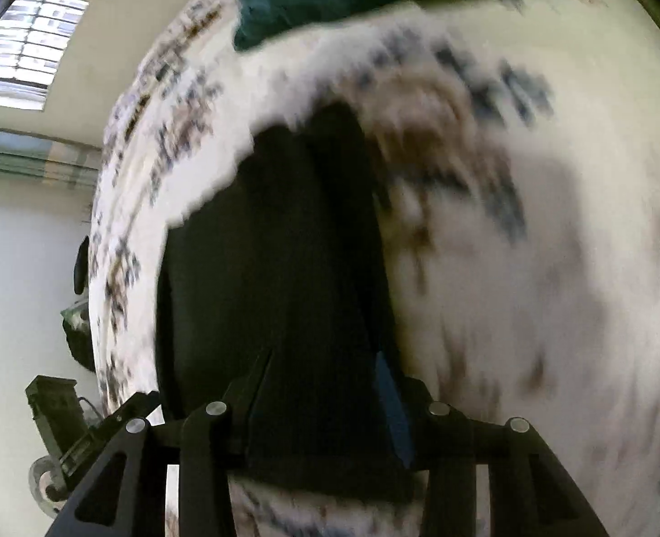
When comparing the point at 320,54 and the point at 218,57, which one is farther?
the point at 218,57

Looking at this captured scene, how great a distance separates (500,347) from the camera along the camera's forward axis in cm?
15.2

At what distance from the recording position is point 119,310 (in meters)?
0.457

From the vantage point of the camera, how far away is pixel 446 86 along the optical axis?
0.579 ft

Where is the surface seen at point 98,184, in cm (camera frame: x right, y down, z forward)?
(-87.2, -33.1, 75.2)

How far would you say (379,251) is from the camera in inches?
7.86

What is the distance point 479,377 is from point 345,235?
0.462 ft

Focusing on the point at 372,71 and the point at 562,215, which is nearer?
the point at 562,215

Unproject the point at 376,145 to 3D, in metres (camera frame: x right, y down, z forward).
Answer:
(0.038, -0.101, 0.212)

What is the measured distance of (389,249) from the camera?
7.96 inches

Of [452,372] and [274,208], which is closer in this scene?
[452,372]

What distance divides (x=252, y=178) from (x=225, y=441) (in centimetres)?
24.4

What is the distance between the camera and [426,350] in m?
0.181

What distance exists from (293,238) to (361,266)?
5.8 centimetres

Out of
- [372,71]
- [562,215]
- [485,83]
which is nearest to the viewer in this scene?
[562,215]

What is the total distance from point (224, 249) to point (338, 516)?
28.4 cm

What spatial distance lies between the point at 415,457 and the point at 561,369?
0.148 m

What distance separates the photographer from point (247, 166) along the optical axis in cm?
26.7

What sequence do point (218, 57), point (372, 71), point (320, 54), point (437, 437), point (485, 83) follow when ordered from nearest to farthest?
point (437, 437) → point (485, 83) → point (372, 71) → point (320, 54) → point (218, 57)

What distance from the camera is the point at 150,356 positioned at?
1.220 ft

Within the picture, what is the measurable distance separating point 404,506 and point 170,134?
623mm

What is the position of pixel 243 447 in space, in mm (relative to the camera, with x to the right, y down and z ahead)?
(-23, 47, 61)

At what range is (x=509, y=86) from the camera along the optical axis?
14.8 cm
